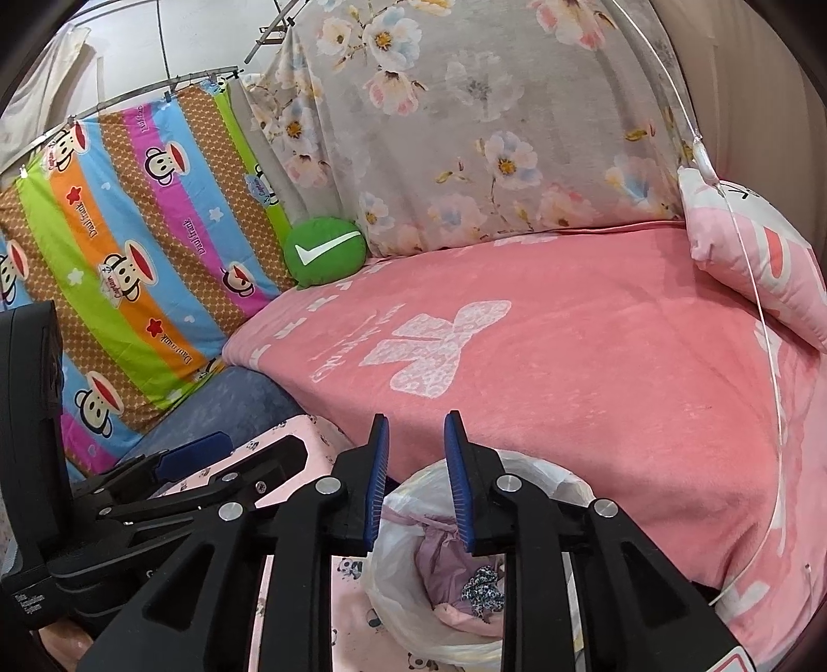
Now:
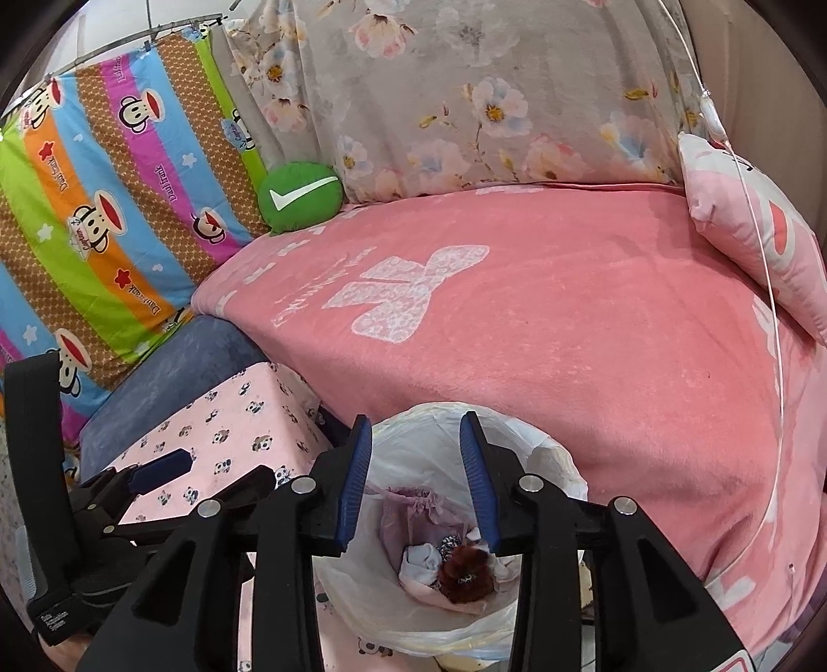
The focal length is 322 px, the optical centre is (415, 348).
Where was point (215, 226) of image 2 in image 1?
[244, 280]
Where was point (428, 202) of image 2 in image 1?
[449, 255]
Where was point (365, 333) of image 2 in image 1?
[403, 389]
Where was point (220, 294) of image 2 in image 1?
[252, 347]
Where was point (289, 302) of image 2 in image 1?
[325, 359]
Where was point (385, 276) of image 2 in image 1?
[416, 333]
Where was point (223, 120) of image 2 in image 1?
[246, 175]
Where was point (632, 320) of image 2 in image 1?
[641, 363]
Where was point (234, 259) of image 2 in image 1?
[264, 313]
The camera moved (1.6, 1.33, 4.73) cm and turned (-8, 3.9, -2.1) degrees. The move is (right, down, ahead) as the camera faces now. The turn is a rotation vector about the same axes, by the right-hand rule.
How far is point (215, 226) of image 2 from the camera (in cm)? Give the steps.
Match in image 1: (244, 280)
Lens distortion: too large to triangulate
Depth ≈ 95.2 cm
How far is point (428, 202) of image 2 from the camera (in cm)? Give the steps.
Match in image 1: (449, 255)
Lens distortion: too large to triangulate
Depth ≈ 85.5 cm
